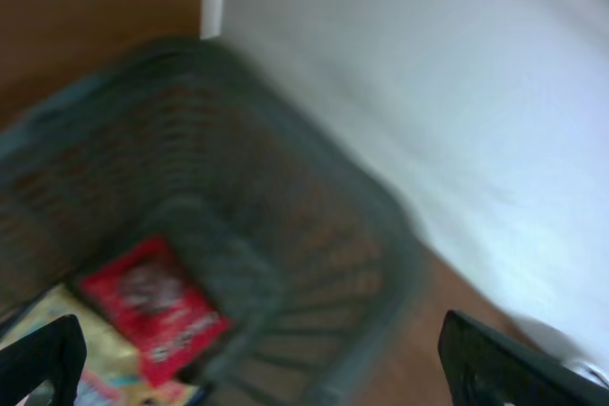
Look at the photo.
**Question:** How far is it, along the gripper's heading, from the fingertips to the packet seen at column 149, row 298? Give it in millimeters.
**Answer:** 283 millimetres.

**Question:** In order to align with the packet seen at column 149, row 298, should the arm translate left or right?
**Answer:** Left.

